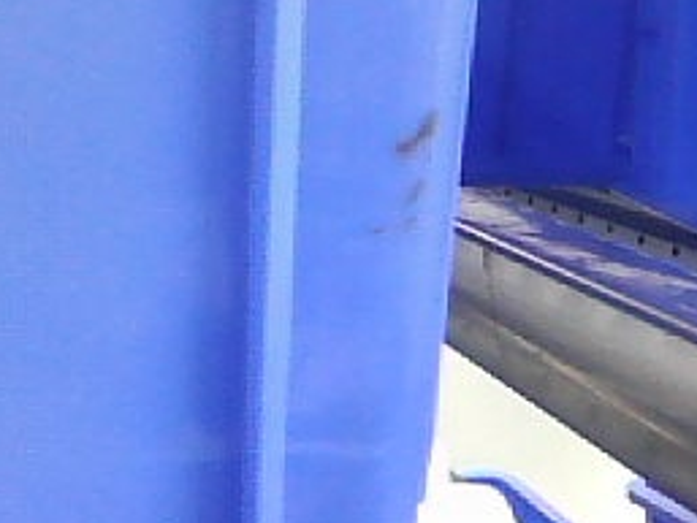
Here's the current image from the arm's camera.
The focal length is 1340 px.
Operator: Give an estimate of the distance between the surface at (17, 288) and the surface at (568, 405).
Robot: Around 28.9 cm.
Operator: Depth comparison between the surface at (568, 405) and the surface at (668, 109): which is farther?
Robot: the surface at (668, 109)
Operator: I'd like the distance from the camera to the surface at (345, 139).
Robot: Around 19.2 cm.
